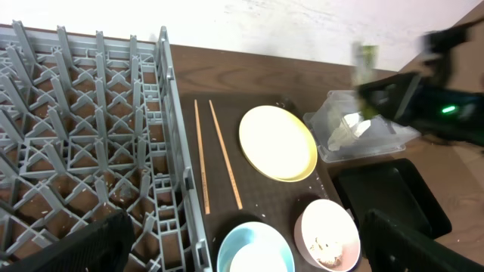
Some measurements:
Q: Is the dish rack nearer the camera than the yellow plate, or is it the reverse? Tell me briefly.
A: The dish rack, I think.
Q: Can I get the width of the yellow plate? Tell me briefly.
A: About 18.4 cm, judging by the image.
